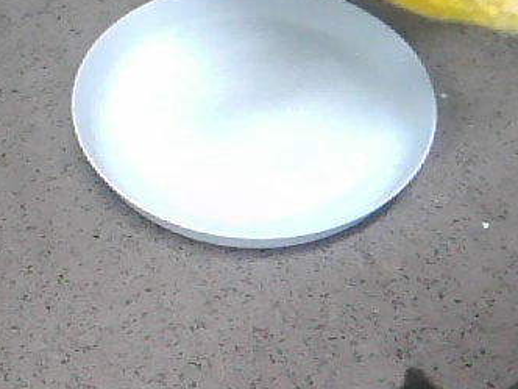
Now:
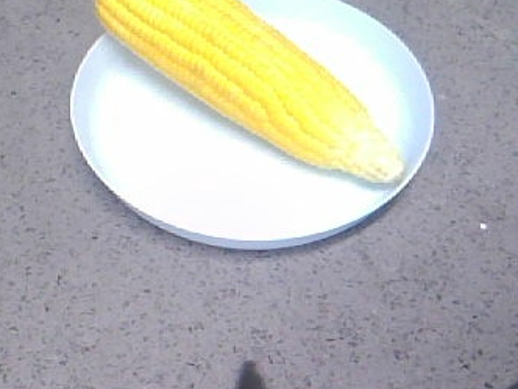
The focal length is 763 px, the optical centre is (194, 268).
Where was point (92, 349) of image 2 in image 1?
[94, 348]
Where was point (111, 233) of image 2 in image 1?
[112, 232]
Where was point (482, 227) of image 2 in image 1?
[484, 225]
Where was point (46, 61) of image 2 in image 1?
[47, 59]
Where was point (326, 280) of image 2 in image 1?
[328, 279]
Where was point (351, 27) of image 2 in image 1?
[353, 25]
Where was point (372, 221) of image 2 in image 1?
[373, 219]
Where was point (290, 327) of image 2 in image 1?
[292, 326]
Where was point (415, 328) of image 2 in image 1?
[417, 327]
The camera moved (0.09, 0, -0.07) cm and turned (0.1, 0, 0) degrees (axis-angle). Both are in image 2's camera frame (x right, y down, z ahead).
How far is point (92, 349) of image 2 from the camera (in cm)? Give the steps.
In image 1: (94, 348)
Lens distortion: small
Without the rotation = (94, 348) rotated by (-0.1, 0, 0) degrees = (94, 349)
Disparity in x = 94 - 92 = 2 px, too small to triangulate
Depth ~ 33.0 cm
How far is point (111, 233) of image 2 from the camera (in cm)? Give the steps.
In image 1: (112, 232)
Lens distortion: small
Without the rotation = (112, 232) rotated by (-0.1, 0, 0) degrees = (112, 233)
Disparity in x = 112 - 111 = 1 px, too small to triangulate
Depth ~ 36.5 cm
